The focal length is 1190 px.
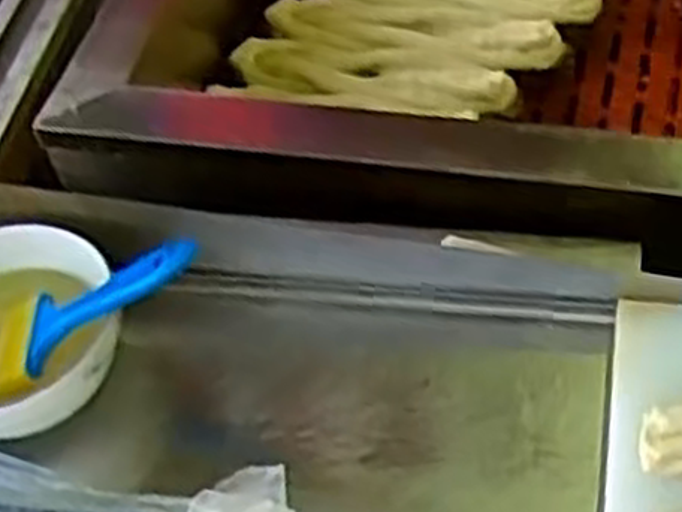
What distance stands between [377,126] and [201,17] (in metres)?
0.331

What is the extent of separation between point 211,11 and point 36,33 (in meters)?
0.158

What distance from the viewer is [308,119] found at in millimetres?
837

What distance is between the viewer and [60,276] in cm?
69.9

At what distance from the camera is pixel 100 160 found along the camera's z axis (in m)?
0.863

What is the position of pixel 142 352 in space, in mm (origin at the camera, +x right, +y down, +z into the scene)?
(-125, 61, 764)

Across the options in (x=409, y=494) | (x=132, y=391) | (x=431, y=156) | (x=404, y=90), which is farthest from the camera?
(x=404, y=90)

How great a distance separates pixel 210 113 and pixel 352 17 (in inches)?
10.91

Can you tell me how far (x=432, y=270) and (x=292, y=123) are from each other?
0.617 feet

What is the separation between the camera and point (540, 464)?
24.93 inches

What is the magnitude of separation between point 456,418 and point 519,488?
0.052m

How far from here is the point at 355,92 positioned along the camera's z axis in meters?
1.002

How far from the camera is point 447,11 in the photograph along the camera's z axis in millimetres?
1067

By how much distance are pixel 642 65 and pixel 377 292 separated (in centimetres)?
43.2

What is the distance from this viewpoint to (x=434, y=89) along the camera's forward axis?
997mm

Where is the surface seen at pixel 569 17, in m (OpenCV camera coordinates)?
(0.204, -0.213, 1.057)

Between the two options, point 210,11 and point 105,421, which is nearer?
point 105,421

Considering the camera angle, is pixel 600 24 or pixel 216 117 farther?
pixel 600 24

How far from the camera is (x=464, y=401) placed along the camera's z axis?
2.144 feet

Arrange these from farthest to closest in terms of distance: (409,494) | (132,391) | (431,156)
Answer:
(431,156), (132,391), (409,494)

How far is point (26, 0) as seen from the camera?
42.14 inches

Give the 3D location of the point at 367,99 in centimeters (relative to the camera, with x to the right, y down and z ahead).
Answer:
(2.2, -13.0, 99.6)

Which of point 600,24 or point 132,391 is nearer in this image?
point 132,391
